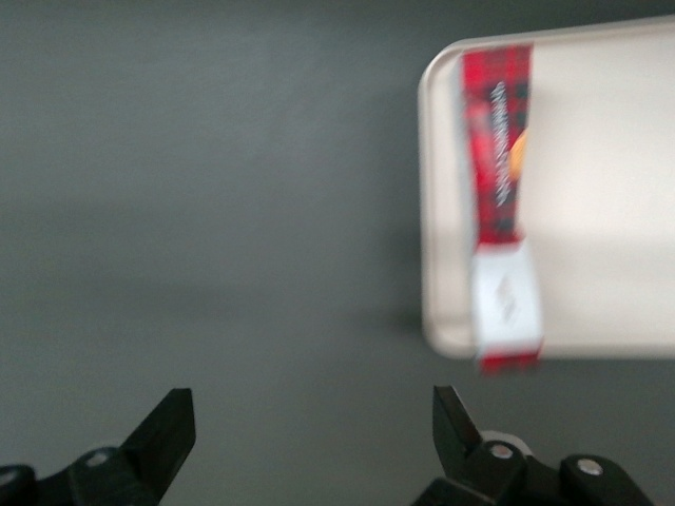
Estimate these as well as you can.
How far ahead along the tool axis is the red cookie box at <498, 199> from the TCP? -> 11.5 cm along the approach axis.
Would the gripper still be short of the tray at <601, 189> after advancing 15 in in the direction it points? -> no
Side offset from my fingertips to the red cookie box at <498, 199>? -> Close to 11.5 cm right.
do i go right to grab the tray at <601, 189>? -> yes
